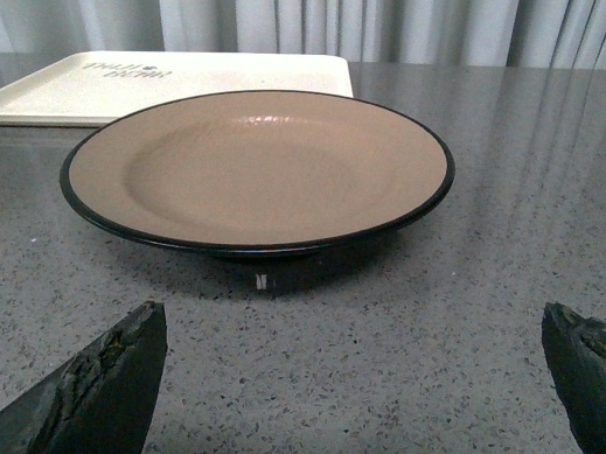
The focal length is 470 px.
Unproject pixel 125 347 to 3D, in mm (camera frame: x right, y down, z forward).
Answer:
(-32, 21, 84)

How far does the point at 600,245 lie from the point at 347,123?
18.3 cm

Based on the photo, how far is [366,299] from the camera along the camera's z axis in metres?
0.237

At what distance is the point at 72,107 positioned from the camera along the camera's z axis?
48.5 cm

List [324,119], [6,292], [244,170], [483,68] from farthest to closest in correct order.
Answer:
1. [483,68]
2. [324,119]
3. [244,170]
4. [6,292]

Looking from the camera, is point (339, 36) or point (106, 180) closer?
point (106, 180)

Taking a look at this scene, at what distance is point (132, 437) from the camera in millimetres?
89

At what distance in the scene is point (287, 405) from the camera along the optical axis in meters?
0.184

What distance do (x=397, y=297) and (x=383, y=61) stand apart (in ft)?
1.746

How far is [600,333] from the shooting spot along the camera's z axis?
0.087 m

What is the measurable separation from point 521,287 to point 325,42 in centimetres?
53.1

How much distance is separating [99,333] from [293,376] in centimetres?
9.3

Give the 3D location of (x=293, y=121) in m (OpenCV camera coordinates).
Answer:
(-0.007, -0.080, 0.353)

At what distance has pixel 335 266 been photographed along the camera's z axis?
258 mm

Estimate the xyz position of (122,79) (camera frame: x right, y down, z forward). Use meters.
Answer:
(-0.225, -0.183, 0.572)

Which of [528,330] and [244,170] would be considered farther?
[244,170]

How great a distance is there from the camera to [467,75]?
62.2 cm

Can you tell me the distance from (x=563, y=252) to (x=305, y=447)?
0.644 ft

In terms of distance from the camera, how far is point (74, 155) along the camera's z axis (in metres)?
0.270

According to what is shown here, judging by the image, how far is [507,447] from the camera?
169 millimetres

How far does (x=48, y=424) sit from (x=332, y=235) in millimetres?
154

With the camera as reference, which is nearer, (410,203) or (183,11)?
(410,203)

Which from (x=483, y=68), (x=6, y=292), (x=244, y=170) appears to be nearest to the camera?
(x=6, y=292)
